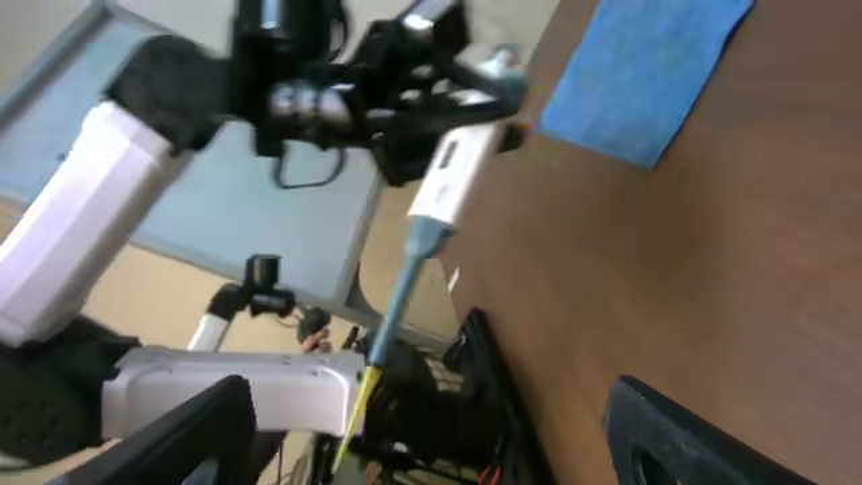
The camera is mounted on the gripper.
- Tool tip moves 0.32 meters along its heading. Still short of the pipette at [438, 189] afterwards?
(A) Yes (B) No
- (B) No
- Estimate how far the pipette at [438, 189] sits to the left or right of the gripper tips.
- right 0.002 meters
